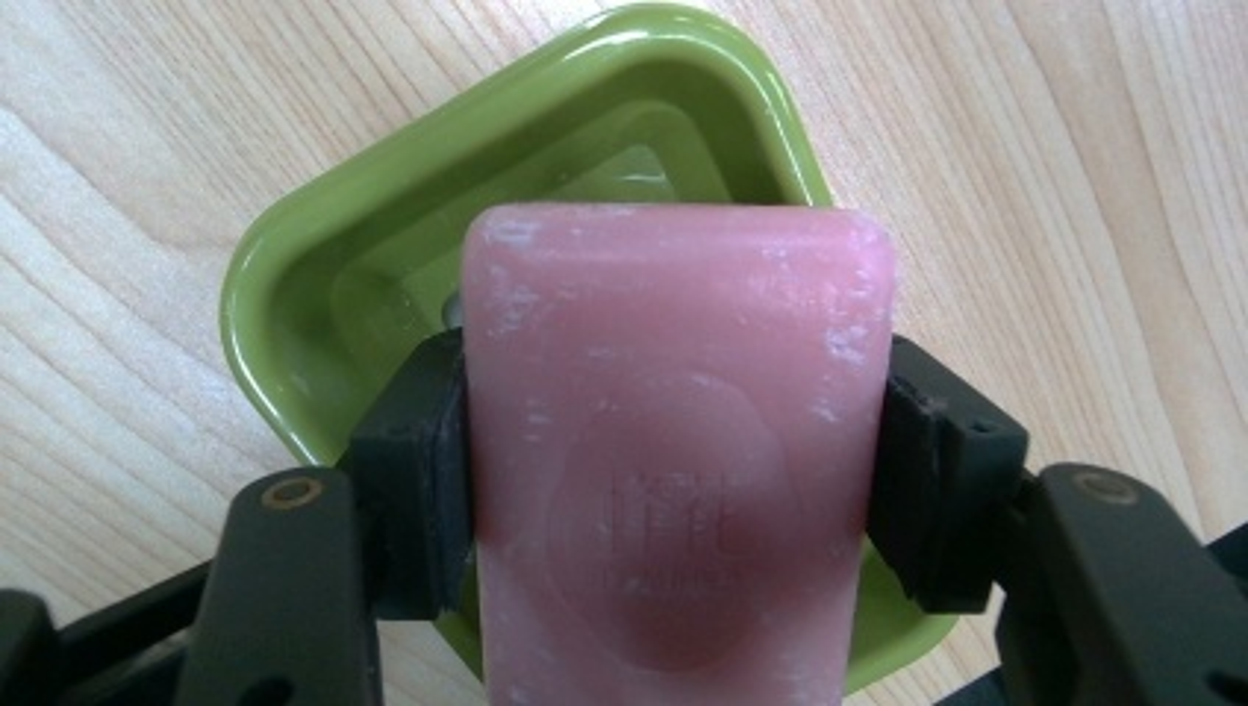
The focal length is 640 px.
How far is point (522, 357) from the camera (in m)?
0.076
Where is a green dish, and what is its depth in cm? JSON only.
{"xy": [640, 113], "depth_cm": 11.2}
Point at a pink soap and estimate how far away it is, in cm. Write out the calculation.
Location: (678, 327)
Endpoints: (475, 454), (872, 454)
Size in the image = 872 - 475 = 397 px
Actual size: about 5.0 cm
Distance = focal length * actual size / size in the image = 640 * 5.0 / 397 = 8.1 cm
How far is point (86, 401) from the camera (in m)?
0.126
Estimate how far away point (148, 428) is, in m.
0.129
